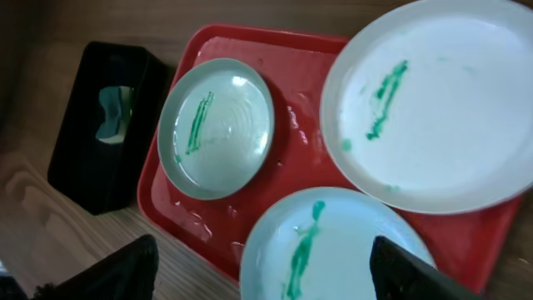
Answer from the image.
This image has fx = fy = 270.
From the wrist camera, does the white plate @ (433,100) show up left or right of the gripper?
right
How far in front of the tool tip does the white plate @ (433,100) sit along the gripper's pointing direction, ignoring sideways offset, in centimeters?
About 17.3 centimeters along the axis.
